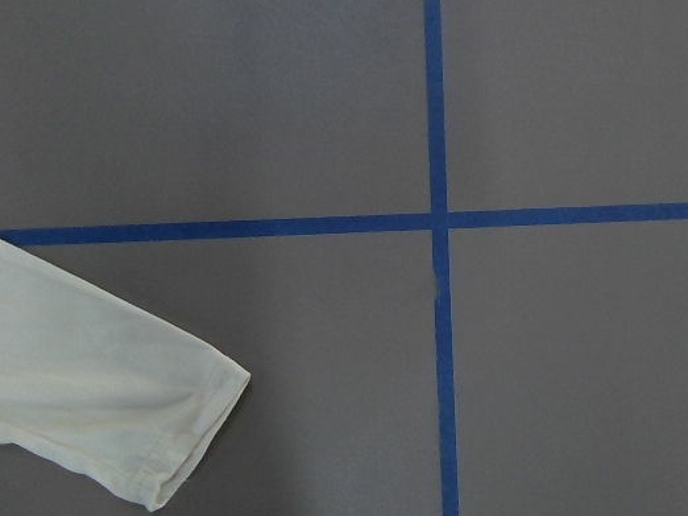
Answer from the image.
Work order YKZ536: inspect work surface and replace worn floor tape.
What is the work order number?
The work order number is YKZ536.

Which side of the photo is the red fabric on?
The left, but it's white.

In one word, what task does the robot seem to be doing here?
Folding

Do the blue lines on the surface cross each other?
Yes, the two blue lines cross.

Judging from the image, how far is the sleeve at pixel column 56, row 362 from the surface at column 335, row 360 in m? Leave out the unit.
0.161

